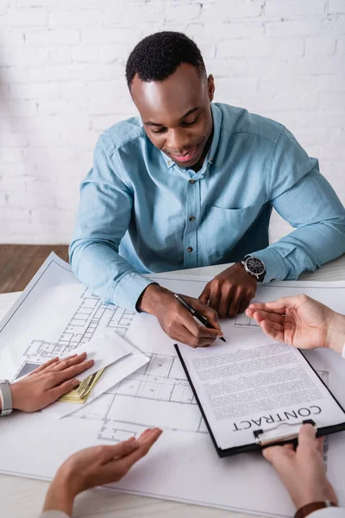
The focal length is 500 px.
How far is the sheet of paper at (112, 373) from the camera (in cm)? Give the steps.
Edge pixels: (47, 410), (136, 347)
Actual size: about 21.2 cm
Apparent size = sqrt((136 - 47)^2 + (410 - 347)^2) = 109 px
Distance = focal length * actual size / apparent size = 500 * 21.2 / 109 = 97.2 cm
